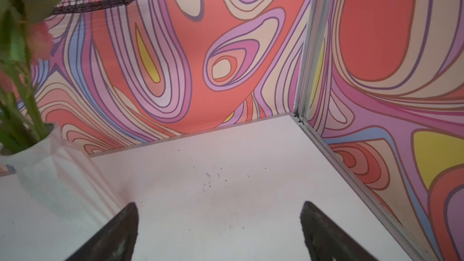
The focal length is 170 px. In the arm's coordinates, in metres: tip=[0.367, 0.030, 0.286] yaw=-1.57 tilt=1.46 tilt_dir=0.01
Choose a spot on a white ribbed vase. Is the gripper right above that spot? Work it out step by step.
White ribbed vase: pixel (50, 170)
Spot straight below the gripper: below the picture
Error right in the picture ≈ -0.247 m
Error up in the picture ≈ 0.108 m
Picture right, in the arm's axes = (cos(yaw), sin(yaw)) = (cos(-1.57), sin(-1.57)) = (0.001, -1.000)
Picture up, in the arm's axes = (-sin(yaw), cos(yaw)) = (1.000, 0.001)
Move = error right × picture right + error up × picture up = -0.247 × (0.001, -1.000) + 0.108 × (1.000, 0.001) = (0.108, 0.247) m
Target = tip + move = (0.367, 0.030) + (0.108, 0.247) = (0.475, 0.277) m
Distance to move = √(0.108² + 0.247²) = 0.270 m
Lined up (within 0.02 m)? 0.270 ≥ 0.02, so no
